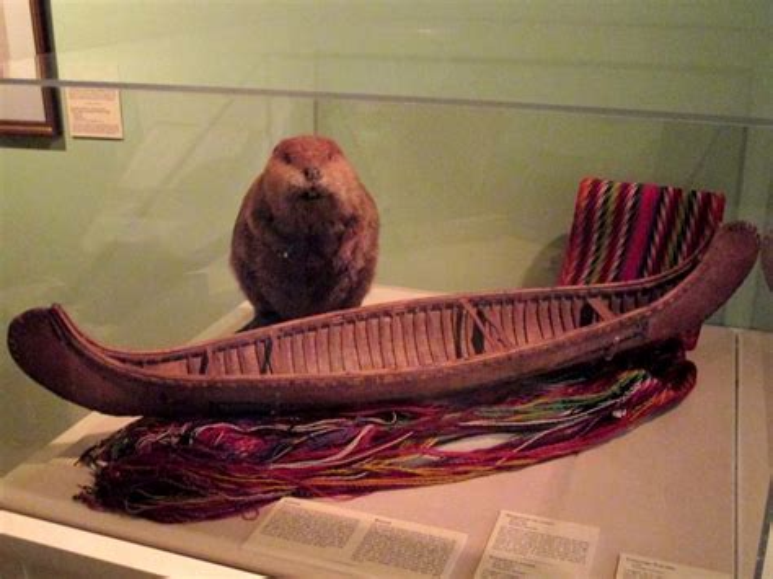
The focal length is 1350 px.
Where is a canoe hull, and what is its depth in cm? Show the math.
Position in the image: (387, 380)
Opposite edges: (28, 374), (739, 282)
Apparent span = √((739 - 28)² + (374 - 282)²) = 717 px
Physical span ≈ 128.7 cm
Distance from the camera = focal length · physical span / apparent span = 1350 · 128.7 / 717 = 242.3 cm
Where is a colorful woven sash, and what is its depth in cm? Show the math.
Position in the image: (429, 429)
Opposite edges: (97, 508), (718, 219)
Apparent span = √((718 - 97)² + (508 - 219)²) = 685 px
Physical span ≈ 123.9 cm
Distance from the camera = focal length · physical span / apparent span = 1350 · 123.9 / 685 = 244.2 cm
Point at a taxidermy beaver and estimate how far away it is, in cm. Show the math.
Position in the image: (305, 234)
Opposite edges: (291, 318), (320, 137)
Apparent span = √((320 - 291)² + (318 - 137)²) = 183 px
Physical span ≈ 34.9 cm
Distance from the camera = focal length · physical span / apparent span = 1350 · 34.9 / 183 = 257.5 cm
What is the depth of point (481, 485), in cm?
239.8
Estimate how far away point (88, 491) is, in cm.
233.9
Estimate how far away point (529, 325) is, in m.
2.673
